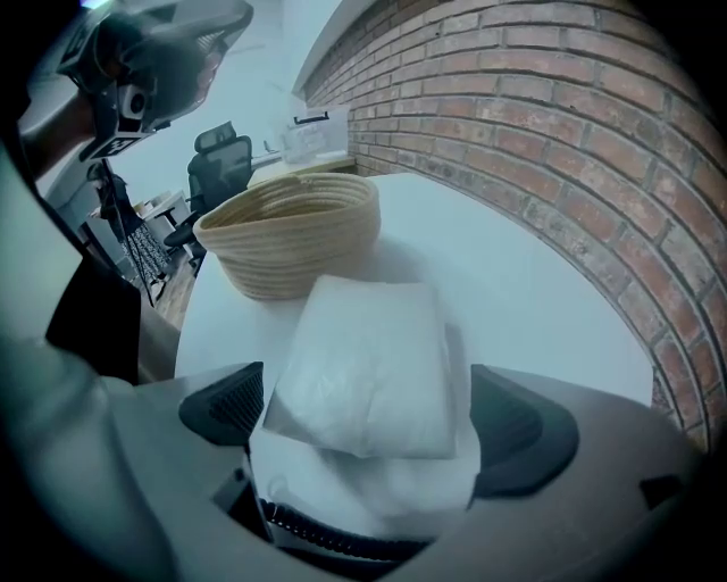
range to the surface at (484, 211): 32 centimetres
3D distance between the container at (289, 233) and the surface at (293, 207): 13 centimetres
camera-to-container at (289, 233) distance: 12 centimetres
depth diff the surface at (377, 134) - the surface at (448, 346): 44 centimetres
